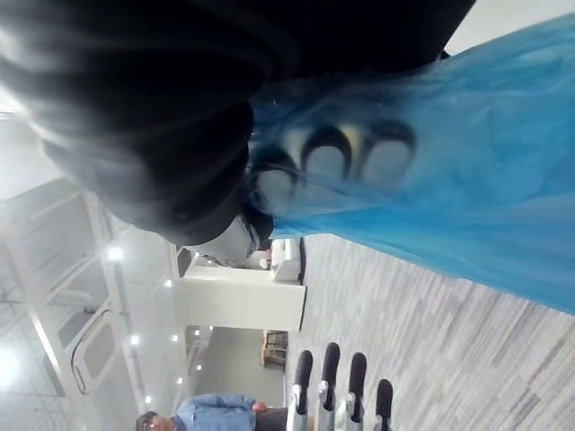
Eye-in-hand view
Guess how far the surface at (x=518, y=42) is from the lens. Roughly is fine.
97 millimetres from the camera.
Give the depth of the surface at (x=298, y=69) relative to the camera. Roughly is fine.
69 millimetres from the camera.
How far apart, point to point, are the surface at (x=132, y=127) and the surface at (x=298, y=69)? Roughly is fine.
roughly 45 millimetres
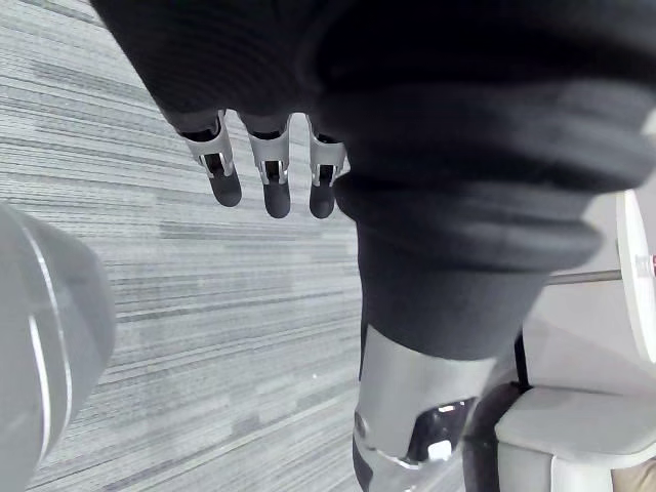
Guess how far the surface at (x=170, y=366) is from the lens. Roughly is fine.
557 millimetres from the camera.
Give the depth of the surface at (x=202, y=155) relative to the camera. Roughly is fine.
137 millimetres from the camera.
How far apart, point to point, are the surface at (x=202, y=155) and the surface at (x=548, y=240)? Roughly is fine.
roughly 134 millimetres
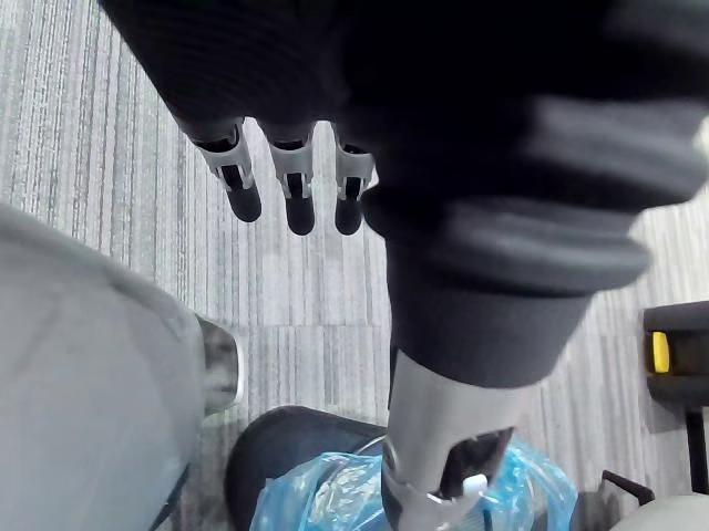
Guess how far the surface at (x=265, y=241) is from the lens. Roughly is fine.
486 millimetres from the camera.
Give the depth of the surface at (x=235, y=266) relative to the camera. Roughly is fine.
461 millimetres from the camera.
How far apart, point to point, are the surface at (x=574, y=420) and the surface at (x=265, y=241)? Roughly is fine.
roughly 851 millimetres
